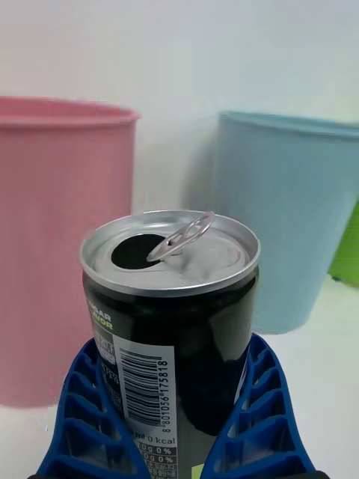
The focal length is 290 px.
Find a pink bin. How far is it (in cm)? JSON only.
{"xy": [60, 247], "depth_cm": 17.9}
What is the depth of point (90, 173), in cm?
16.9
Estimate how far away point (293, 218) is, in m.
0.268
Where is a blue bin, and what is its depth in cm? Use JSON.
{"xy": [292, 218], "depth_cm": 26.7}
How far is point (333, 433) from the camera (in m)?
0.239
